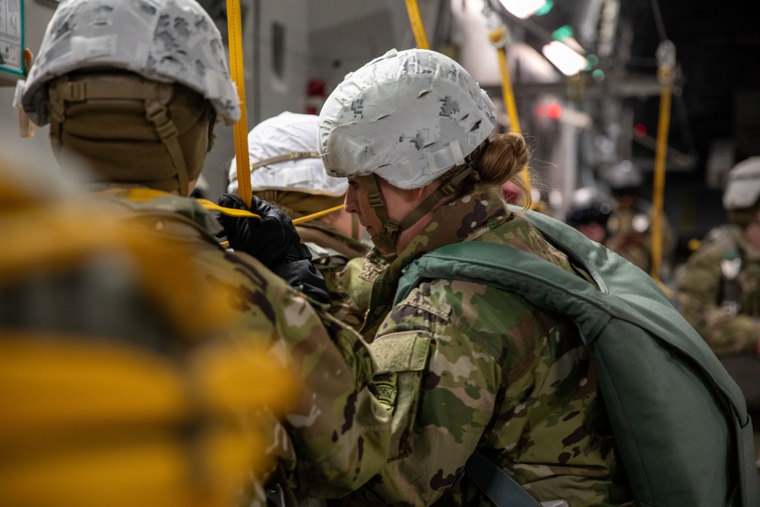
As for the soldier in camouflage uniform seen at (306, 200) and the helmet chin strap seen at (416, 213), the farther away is the soldier in camouflage uniform.
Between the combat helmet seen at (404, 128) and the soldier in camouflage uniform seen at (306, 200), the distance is 0.61 m.
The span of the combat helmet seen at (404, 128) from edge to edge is 0.25 m.
